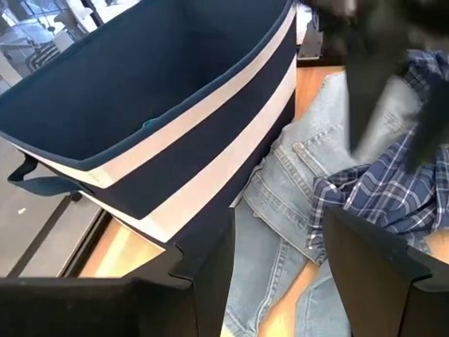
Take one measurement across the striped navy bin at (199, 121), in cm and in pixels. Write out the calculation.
Real span ≈ 38.8 cm
Edge pixels: (41, 194), (295, 34)
Span in the image = sqrt((295 - 41)^2 + (194 - 34)^2) = 300 px
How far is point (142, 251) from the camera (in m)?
0.526
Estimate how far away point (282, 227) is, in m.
0.436
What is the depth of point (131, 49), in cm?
52.2
